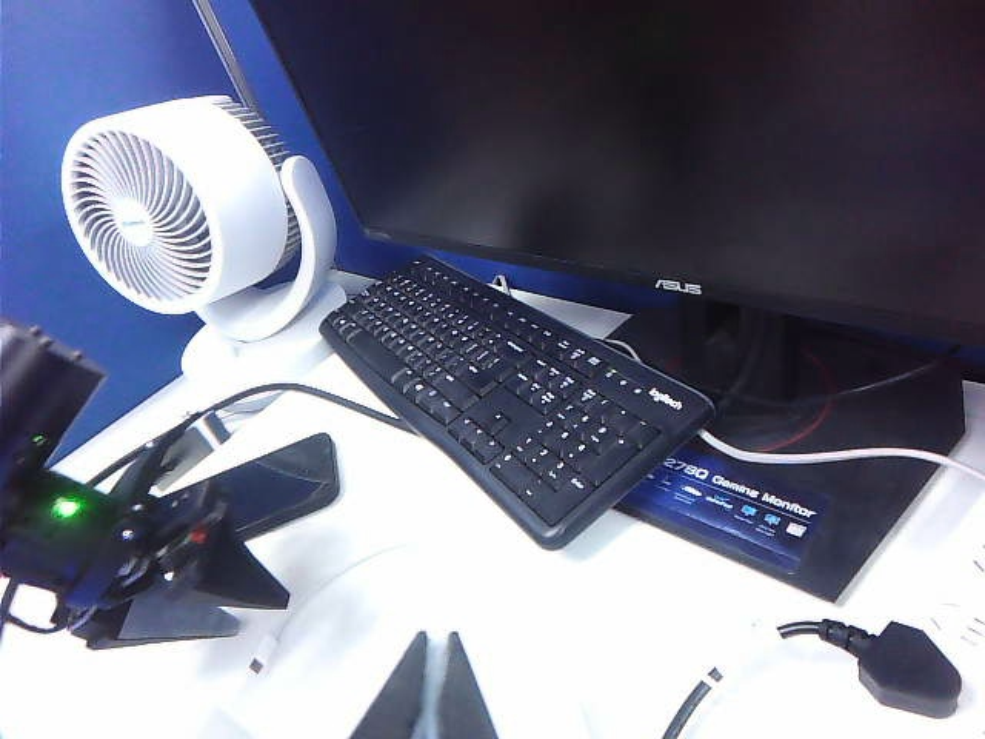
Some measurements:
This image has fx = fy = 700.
1. remaining TCP advance to the black plug seen at <907, 665>?
(1) 8.3 centimetres
(2) 22.6 centimetres
(3) 13.7 centimetres
3
2. How far should the hand move laterally to line up with the black plug seen at <907, 665>?
(1) 18.6 centimetres right
(2) 18.6 centimetres left
1
